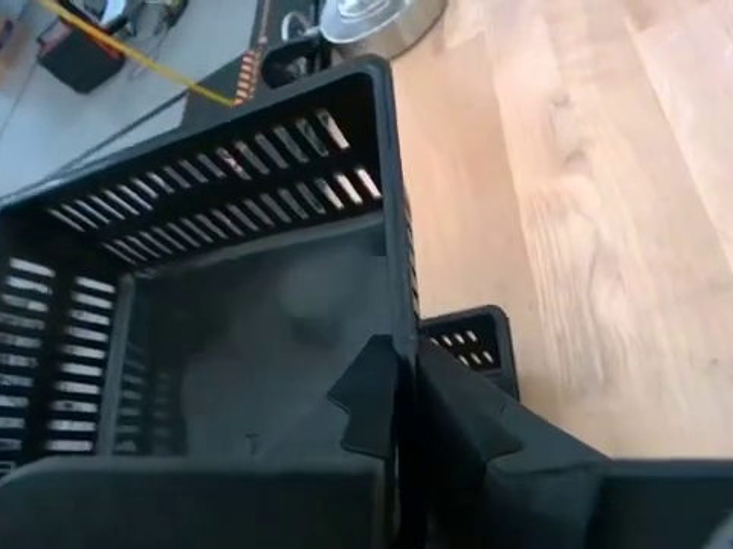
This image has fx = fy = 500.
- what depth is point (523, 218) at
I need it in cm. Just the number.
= 31.7
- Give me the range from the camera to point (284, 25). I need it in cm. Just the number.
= 54.7
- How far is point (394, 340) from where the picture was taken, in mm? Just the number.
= 99
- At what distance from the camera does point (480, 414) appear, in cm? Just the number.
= 6.9
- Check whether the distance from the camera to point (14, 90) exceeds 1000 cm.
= no
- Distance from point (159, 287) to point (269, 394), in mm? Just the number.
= 73
